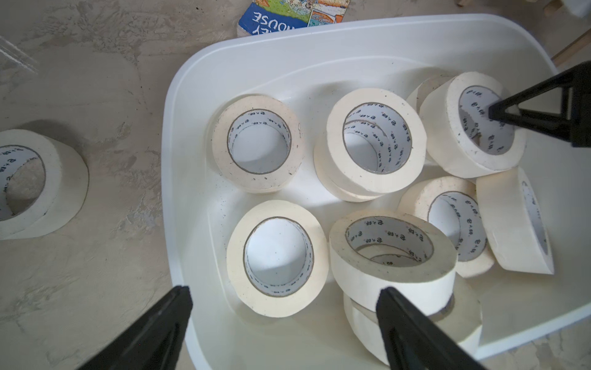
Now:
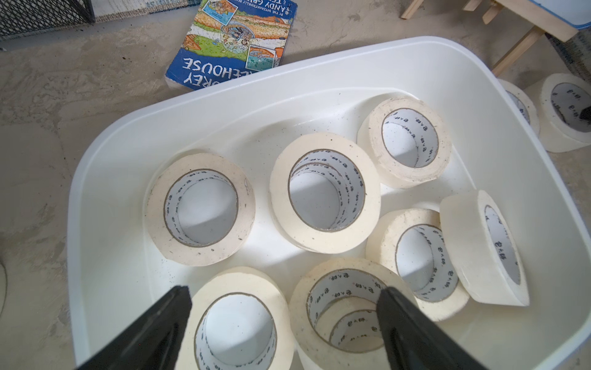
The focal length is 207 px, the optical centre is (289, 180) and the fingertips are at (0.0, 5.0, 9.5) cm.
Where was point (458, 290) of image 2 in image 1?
[484, 255]
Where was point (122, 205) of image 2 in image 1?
[195, 126]
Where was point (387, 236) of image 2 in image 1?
[422, 195]
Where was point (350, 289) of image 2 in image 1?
[381, 237]
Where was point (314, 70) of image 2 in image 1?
[377, 31]
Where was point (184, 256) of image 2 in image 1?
[241, 179]
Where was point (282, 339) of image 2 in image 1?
[318, 263]
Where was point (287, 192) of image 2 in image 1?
[341, 134]
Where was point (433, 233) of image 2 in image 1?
[465, 204]
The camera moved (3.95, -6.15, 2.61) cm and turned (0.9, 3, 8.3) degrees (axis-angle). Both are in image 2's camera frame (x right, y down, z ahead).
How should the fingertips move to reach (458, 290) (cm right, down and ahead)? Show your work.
Match in image 1: (484, 255)
Lens distortion: small
Without the rotation = (484, 255) rotated by (-0.9, -3, -8.3) degrees = (474, 228)
Parallax in y = 228 - 290 = -62 px
Pixels from centre = 228 - 180 = 48 px
Depth = (focal length * move down - pixels from centre * move ahead) / parallax = (207 * (-6.15) - 48 * 2.61) / (-62) = (-1273.05 - 125.28) / (-62) = -1398.33 / (-62) = 22.6 cm
Right of the camera ≈ 18.5 cm
Down from the camera ≈ 11.3 cm
Offset = (right, down, depth) - fingertips = (18.5, 11.3, 22.6) - (0.0, 5.0, 9.5) = (18.5, 6.3, 13.1) cm
Would the fingertips close on that exact spot? no
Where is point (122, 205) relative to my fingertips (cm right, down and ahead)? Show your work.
Match in image 1: (195, 126)
Lens distortion: small, but non-square pixels can throw off triangulation
Depth ≈ 21.1 cm
Right of the camera ≈ -17.0 cm
Down from the camera ≈ 2.4 cm
Offset = (right, down, depth) - fingertips = (-17.0, 2.4, 21.1) - (0.0, 5.0, 9.5) = (-17.0, -2.6, 11.6) cm
Would the fingertips close on that exact spot? no
